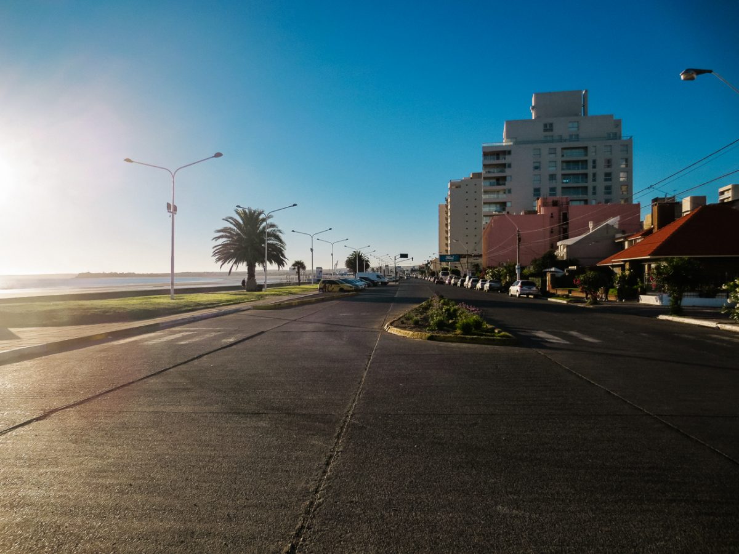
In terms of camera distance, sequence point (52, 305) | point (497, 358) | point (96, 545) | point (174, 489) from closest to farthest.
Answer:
point (96, 545)
point (174, 489)
point (497, 358)
point (52, 305)

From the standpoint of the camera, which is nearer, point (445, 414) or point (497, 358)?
point (445, 414)

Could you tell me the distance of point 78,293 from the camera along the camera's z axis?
139 feet

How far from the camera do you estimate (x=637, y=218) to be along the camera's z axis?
77.1m

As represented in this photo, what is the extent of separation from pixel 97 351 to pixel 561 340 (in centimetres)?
1202

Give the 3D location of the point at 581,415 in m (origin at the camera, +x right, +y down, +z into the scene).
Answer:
(2.59, 1.70, 5.97)

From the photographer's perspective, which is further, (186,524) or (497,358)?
(497,358)

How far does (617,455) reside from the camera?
4.61 meters

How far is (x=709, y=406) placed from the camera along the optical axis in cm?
638

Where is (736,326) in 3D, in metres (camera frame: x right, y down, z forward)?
(12.23, 1.65, 16.28)

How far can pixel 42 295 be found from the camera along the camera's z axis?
38.9 meters

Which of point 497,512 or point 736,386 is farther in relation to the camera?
point 736,386

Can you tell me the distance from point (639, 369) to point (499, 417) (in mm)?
4691

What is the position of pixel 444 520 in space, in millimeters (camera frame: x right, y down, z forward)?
(518, 1686, 3385)

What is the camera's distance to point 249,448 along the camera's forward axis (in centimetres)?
485

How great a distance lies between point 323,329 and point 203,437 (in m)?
11.8

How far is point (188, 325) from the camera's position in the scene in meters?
18.6

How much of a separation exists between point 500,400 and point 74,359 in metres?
9.12

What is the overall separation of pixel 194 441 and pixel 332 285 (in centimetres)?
4444

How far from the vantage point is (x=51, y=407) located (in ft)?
21.4

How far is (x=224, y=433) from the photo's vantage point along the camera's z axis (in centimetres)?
534

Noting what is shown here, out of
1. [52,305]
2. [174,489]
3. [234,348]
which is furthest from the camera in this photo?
[52,305]

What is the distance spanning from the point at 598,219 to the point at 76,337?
257ft
